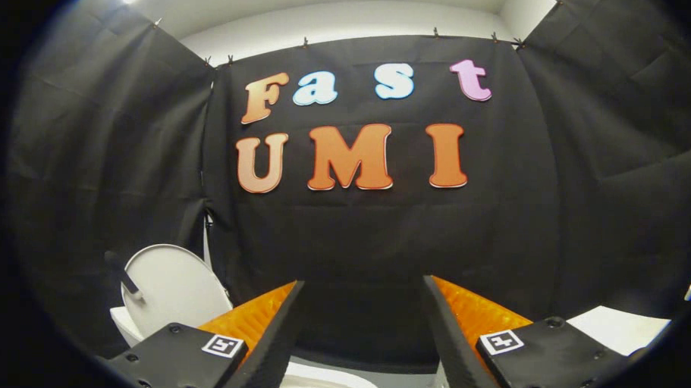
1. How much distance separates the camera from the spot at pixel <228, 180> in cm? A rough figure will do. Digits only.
140
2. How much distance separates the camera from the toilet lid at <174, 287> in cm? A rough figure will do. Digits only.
52
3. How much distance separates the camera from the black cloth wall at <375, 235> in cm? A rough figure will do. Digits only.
111
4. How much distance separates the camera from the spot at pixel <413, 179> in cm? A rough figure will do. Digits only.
107
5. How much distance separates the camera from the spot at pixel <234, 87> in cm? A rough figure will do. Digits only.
145
